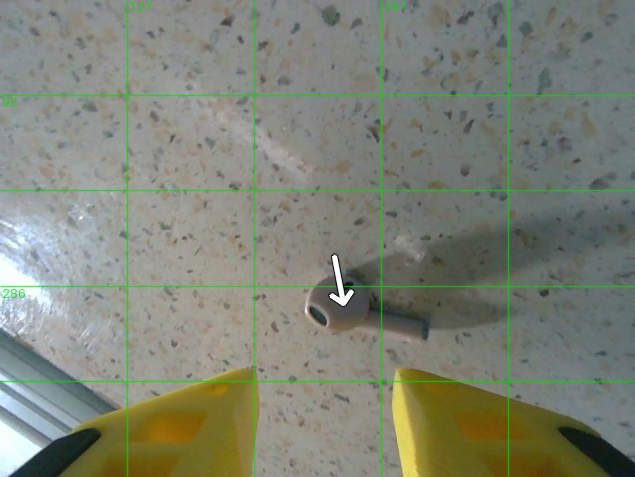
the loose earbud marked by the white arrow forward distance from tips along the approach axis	0.5 inches
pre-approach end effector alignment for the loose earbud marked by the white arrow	right by 0.2 inches, up by 0.6 inches
